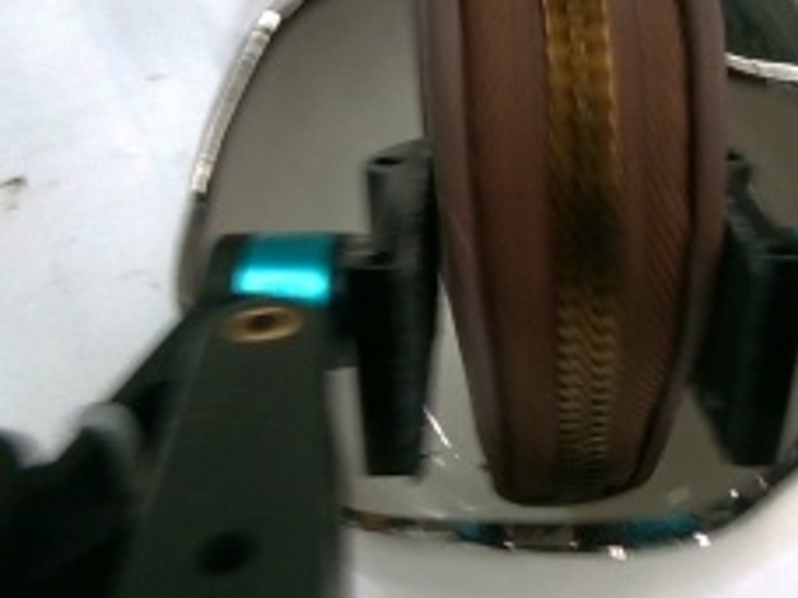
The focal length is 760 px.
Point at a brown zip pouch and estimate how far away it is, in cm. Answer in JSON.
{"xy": [561, 155], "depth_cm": 8.5}
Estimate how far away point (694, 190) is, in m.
0.090
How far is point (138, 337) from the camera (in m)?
0.199
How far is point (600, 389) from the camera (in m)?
0.098
